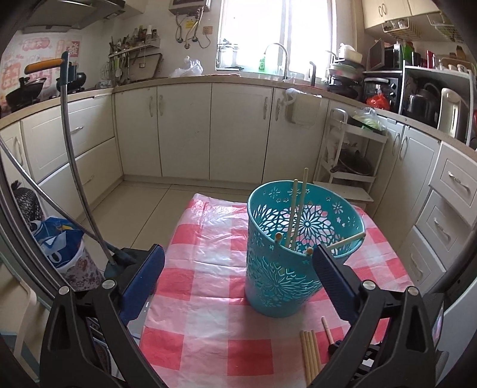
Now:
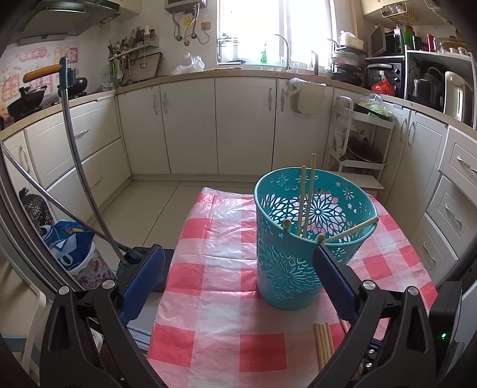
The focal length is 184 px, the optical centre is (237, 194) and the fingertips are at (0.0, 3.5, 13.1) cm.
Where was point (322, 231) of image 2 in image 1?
[310, 242]
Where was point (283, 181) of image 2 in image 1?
[275, 193]
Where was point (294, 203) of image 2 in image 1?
[285, 214]
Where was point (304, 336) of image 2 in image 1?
[290, 342]
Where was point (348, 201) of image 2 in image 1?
[337, 216]
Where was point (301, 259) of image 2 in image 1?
[290, 270]
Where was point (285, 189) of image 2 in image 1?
[276, 201]
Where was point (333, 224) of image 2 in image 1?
[321, 237]
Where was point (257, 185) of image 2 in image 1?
[250, 197]
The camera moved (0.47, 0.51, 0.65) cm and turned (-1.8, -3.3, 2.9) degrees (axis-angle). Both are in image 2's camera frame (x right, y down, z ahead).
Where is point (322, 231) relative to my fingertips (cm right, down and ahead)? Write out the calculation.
In image 1: (310, 242)
Lens distortion: small
Without the rotation = (310, 242) rotated by (1.8, 3.3, -2.9) degrees = (324, 233)
Shift in x = 324 - 322 = 2 px, too small to triangulate
Depth by eye ≈ 23.8 cm
Right of the camera ≈ 12.0 cm
Down from the camera ≈ 5.3 cm
Offset = (right, down, depth) - fingertips = (12.0, 5.3, 23.8) - (0.0, 3.5, 13.1) = (12.0, 1.8, 10.7) cm
Would closing now pinch that exact spot? no
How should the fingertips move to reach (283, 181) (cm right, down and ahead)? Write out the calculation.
In image 1: (275, 193)
Lens distortion: small
Without the rotation = (275, 193) rotated by (1.8, 3.3, -2.9) degrees = (286, 185)
Shift in y = 185 - 181 = 4 px, too small to triangulate
Depth by eye ≈ 22.4 cm
Right of the camera ≈ 5.8 cm
Down from the camera ≈ -1.6 cm
Offset = (right, down, depth) - fingertips = (5.8, -1.6, 22.4) - (0.0, 3.5, 13.1) = (5.8, -5.1, 9.3) cm
Would closing now pinch that exact spot? no
